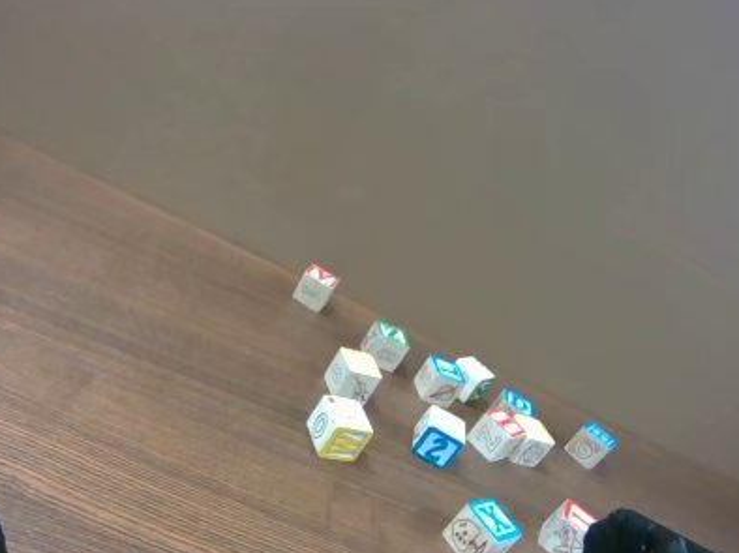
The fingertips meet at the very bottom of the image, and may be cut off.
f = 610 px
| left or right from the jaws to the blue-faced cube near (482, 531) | Right |
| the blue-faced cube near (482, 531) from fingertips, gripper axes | Right: 10.9 cm, down: 20.5 cm and forward: 20.9 cm |
